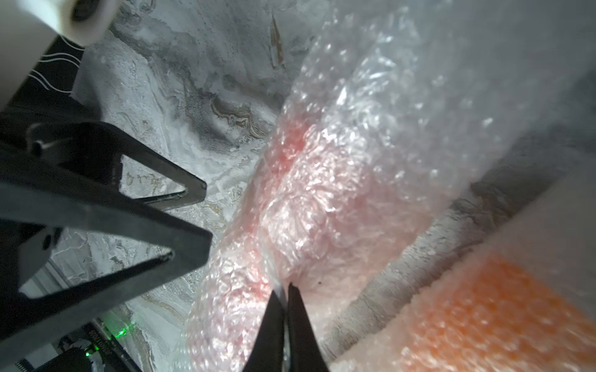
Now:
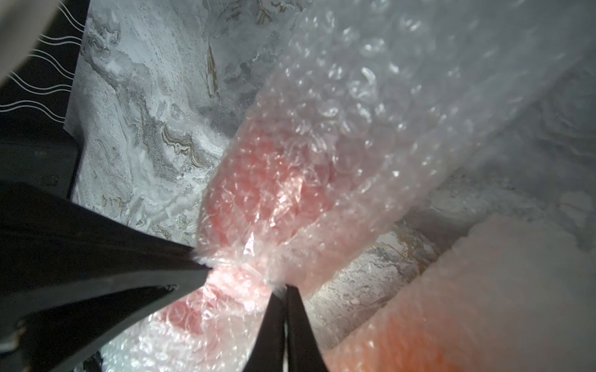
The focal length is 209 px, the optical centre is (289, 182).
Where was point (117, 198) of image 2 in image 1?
[149, 174]
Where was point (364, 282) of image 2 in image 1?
[441, 234]
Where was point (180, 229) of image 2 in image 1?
[234, 202]
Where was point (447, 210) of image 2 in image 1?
[518, 166]
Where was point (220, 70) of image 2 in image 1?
[286, 42]
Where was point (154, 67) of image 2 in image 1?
[201, 37]
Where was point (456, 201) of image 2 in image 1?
[526, 158]
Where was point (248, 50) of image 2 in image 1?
[319, 24]
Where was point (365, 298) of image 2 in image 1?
[441, 248]
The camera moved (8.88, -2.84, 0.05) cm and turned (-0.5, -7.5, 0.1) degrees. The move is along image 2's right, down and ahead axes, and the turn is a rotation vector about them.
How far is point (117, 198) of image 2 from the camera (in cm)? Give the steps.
Match in image 1: (149, 174)
Lens distortion: small
Corrected for the turn = (149, 174) rotated by (0.5, 7.5, -0.1) degrees = (186, 173)
Parallax in x = 186 - 117 = 69 px
Pixels from centre = 186 - 289 = -103 px
Depth = (focal length * move right - pixels from centre * move ahead) / parallax = (209 * 8.88 - (-103) * 0.05) / 69 = (1855.92 - (-5.15)) / 69 = 1861.07 / 69 = 27.0 cm
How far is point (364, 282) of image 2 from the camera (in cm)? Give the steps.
Match in image 1: (441, 234)
Lens distortion: small, but non-square pixels can throw off triangulation
Depth ≈ 14.9 cm
